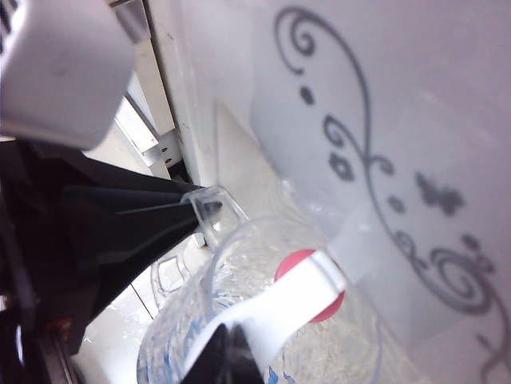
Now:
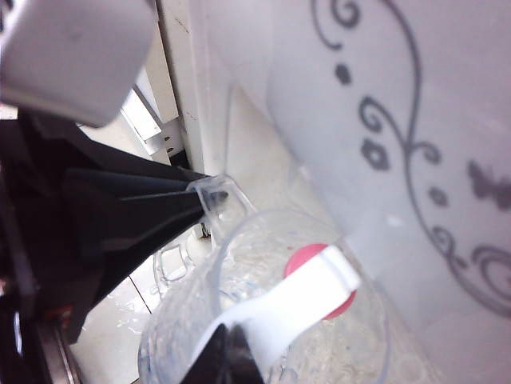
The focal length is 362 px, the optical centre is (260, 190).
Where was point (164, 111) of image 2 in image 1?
[160, 123]
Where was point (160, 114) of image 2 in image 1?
[157, 126]
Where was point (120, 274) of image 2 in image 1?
[116, 286]
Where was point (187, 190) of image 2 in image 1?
[181, 202]
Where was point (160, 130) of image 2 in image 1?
[157, 142]
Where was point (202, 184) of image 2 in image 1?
[196, 195]
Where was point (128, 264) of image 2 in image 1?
[123, 276]
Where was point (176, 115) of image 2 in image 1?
[173, 127]
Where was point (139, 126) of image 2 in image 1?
[136, 139]
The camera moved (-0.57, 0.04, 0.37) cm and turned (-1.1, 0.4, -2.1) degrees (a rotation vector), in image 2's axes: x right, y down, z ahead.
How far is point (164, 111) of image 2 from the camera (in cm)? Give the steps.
Same point in image 1: (160, 123)
Lens distortion: small
Without the rotation = (160, 123) rotated by (1.1, -0.4, 2.1) degrees = (160, 112)
Disparity in x = 160 − 164 = -4 px, too small to triangulate
Estimated depth ≈ 37.7 cm
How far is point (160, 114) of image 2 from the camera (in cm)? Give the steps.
Same point in image 1: (157, 126)
Lens distortion: small
Without the rotation = (157, 126) rotated by (1.1, -0.4, 2.1) degrees = (156, 115)
Disparity in x = 156 − 160 = -4 px, too small to triangulate
Estimated depth ≈ 38.0 cm
